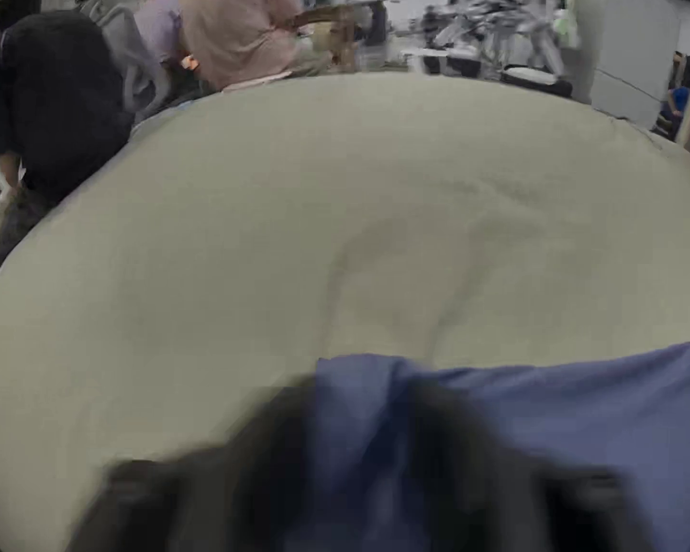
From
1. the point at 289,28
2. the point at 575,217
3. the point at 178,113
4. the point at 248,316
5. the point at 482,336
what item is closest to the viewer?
the point at 482,336

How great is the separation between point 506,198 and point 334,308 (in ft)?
0.537

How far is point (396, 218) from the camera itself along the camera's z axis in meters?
0.185

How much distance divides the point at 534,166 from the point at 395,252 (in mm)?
202

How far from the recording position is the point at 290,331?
5.44 inches

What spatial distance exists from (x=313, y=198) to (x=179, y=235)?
120 millimetres

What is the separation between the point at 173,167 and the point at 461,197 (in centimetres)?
36.1

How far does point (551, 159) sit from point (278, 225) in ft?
0.997

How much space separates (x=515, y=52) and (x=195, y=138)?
3.602 meters

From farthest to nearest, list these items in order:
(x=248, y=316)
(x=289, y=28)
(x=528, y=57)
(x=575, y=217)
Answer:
(x=528, y=57), (x=289, y=28), (x=575, y=217), (x=248, y=316)

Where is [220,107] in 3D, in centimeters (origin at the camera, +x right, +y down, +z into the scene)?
(-29.1, -38.0, 50.7)

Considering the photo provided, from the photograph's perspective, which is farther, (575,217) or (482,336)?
(575,217)

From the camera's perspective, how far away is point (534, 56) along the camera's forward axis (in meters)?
1.721

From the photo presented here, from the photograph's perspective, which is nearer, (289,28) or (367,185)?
(367,185)

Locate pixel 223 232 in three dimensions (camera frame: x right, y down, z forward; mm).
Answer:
(-95, -33, 198)

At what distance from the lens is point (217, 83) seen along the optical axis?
85.1 cm

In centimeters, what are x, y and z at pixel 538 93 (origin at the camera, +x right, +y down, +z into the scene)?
(48.1, -45.8, 46.5)

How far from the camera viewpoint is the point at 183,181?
10.73 inches

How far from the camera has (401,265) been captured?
0.158 m

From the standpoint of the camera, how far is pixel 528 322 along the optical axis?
0.124 metres

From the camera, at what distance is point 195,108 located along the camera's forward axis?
57.0cm

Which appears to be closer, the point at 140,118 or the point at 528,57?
the point at 140,118

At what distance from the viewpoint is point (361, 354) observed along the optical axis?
0.125 metres
